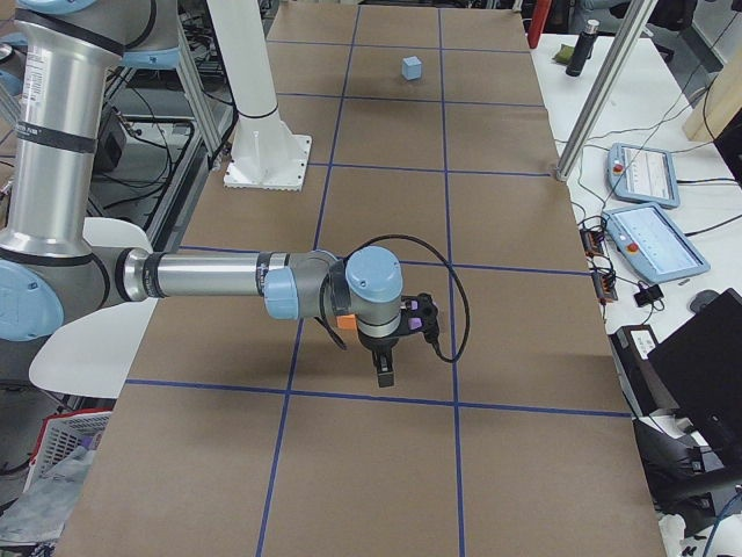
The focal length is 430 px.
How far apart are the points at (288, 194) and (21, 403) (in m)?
1.421
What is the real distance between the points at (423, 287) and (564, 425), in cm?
47.4
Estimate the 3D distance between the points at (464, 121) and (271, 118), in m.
0.738
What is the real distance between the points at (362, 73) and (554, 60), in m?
0.962
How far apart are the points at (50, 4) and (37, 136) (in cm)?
15.4
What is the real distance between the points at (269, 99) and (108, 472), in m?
1.026
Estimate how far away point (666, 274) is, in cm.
130.1
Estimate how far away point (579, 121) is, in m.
1.274
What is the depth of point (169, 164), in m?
2.448
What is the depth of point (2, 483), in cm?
156.2
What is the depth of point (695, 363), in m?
0.880
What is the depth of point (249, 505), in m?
0.886
